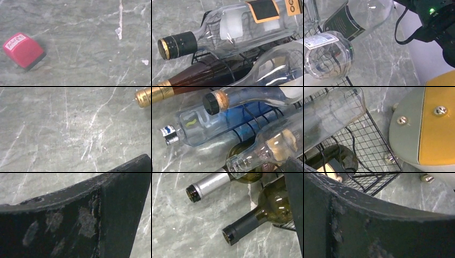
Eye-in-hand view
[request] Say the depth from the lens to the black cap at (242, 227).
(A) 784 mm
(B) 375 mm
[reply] (B)
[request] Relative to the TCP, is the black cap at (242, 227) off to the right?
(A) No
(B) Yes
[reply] (B)
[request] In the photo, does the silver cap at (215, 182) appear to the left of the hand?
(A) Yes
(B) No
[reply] (A)
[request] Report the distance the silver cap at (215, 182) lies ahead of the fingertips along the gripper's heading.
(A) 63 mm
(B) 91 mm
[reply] (B)
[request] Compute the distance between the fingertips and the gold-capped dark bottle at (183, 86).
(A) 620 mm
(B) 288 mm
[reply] (B)
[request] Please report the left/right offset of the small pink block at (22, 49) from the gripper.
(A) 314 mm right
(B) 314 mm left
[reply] (B)
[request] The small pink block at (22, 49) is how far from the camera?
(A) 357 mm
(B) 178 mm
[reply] (A)
